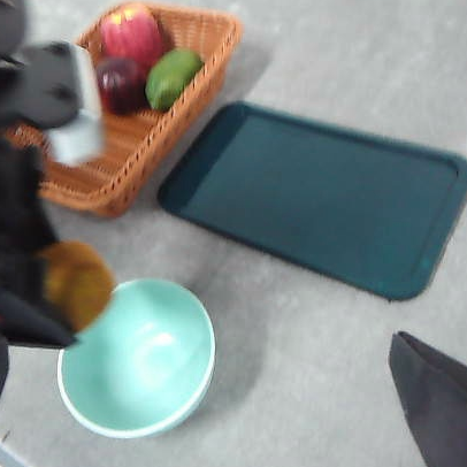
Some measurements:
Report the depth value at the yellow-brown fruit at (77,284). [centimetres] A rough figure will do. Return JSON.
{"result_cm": 30}
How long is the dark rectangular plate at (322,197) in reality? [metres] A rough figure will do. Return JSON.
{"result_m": 0.27}
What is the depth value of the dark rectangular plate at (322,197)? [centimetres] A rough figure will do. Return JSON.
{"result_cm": 48}
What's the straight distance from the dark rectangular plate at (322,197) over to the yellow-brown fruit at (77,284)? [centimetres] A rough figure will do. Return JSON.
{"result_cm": 27}
